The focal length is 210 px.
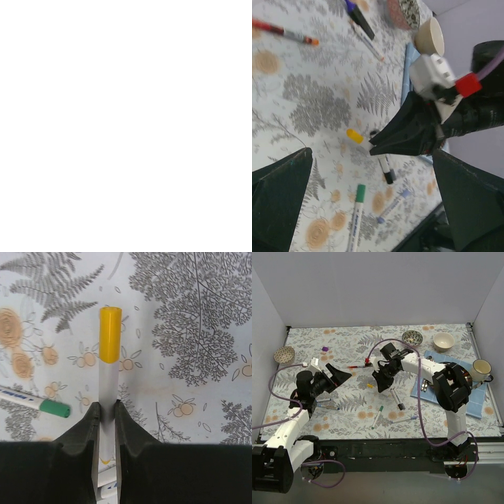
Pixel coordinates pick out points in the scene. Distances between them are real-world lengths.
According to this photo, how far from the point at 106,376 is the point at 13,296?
0.465ft

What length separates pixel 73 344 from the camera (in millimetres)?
188

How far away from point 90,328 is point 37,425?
0.13 metres

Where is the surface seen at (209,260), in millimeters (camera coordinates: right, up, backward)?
(56, 79, -143)

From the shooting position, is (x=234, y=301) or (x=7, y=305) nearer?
(x=234, y=301)

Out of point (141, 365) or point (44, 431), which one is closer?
point (141, 365)

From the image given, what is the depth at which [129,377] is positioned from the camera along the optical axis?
0.18 meters

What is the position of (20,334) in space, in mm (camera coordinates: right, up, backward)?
(-108, 45, -203)

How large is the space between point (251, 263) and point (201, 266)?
3.0 cm

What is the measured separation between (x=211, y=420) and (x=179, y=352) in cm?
6.0

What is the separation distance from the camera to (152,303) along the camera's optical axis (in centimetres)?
16.0

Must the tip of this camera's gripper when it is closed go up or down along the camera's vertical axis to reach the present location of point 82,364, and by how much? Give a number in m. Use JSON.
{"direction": "up", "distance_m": 0.033}

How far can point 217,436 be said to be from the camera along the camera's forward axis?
0.17m

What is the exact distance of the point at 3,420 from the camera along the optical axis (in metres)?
0.24

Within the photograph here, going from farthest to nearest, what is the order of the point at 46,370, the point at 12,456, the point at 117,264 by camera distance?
the point at 46,370 → the point at 117,264 → the point at 12,456

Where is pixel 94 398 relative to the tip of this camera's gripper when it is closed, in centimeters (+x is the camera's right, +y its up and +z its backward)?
(-1.8, 0.1, -4.9)

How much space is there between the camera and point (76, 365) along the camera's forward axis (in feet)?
0.64

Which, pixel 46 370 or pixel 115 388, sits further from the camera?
pixel 46 370

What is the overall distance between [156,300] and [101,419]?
9.7 cm

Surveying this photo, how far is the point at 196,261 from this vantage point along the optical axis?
0.14 meters

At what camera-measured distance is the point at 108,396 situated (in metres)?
0.14

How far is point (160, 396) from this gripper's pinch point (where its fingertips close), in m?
0.05

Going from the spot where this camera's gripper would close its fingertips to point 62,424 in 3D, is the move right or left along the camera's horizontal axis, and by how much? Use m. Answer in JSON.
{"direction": "left", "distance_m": 0.055}

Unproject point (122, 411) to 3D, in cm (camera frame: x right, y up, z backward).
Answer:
(-0.3, -2.0, -12.3)

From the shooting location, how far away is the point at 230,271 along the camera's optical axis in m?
0.14

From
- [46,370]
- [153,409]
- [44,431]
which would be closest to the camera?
[153,409]
